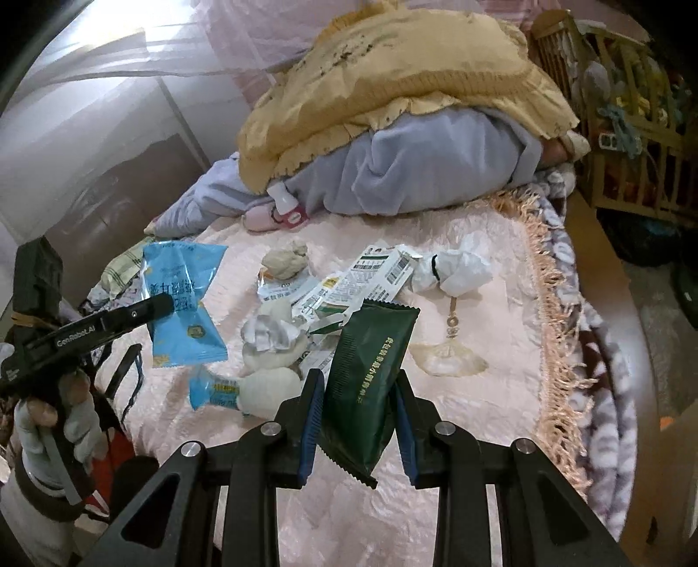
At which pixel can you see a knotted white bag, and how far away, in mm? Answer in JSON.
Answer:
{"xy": [454, 271], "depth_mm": 236}

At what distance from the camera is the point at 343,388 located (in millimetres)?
110

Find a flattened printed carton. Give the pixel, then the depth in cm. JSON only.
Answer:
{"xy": [371, 275], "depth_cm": 26.0}

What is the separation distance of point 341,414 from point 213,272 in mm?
168

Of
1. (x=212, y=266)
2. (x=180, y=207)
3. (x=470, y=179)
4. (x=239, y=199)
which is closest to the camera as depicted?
(x=212, y=266)

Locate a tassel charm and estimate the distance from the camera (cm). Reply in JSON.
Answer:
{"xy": [449, 349], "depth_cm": 21.1}

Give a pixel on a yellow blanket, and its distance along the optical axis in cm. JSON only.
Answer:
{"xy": [393, 79], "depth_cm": 26.1}

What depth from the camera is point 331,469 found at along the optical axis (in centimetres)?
17.3

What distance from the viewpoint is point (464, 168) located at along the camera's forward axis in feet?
0.882

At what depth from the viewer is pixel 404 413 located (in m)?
0.091

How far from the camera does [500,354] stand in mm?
182

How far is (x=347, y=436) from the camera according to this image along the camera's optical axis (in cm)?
10.1

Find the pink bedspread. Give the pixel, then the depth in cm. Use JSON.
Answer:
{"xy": [502, 271], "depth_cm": 23.1}

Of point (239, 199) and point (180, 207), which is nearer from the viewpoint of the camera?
point (239, 199)

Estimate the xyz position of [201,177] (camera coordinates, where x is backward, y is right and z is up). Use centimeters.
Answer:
(-105.0, -73.0, 64.3)

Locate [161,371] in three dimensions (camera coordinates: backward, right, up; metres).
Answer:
(-0.380, -0.335, -0.110)

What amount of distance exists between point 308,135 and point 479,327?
0.437 m

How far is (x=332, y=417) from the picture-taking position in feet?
0.355

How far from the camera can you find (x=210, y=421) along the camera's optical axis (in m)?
0.261

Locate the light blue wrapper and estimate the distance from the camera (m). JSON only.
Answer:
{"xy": [183, 301], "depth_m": 0.190}

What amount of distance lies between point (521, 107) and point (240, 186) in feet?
2.226

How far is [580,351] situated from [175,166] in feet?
7.466

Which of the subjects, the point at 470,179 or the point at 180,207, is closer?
the point at 470,179
